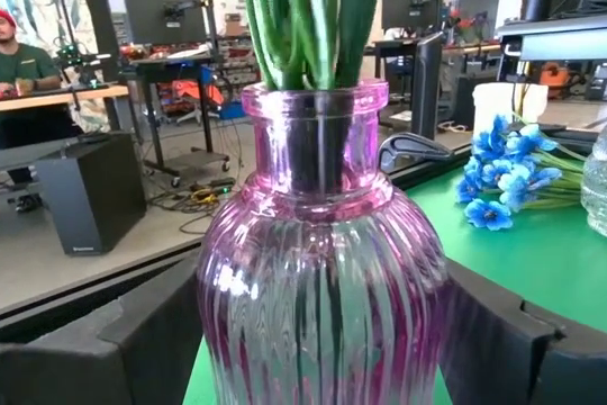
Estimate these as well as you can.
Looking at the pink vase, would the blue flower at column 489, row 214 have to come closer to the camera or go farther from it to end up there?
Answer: Closer.
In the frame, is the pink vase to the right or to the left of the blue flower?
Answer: Left.
